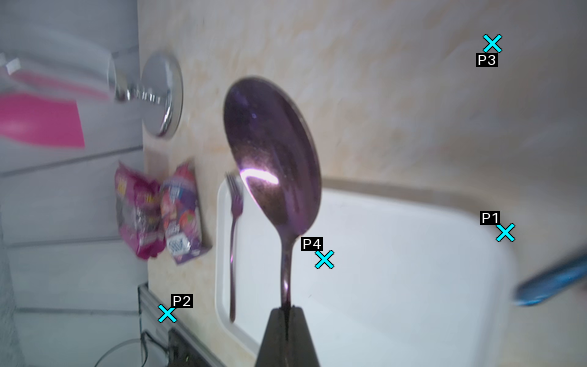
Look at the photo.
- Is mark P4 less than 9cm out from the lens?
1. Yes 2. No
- 2
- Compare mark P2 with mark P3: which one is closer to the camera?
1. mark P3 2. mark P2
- 1
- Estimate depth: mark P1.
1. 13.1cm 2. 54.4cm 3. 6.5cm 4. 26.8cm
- 1
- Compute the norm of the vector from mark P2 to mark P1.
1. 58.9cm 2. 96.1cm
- 1
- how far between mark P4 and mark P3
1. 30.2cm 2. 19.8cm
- 2
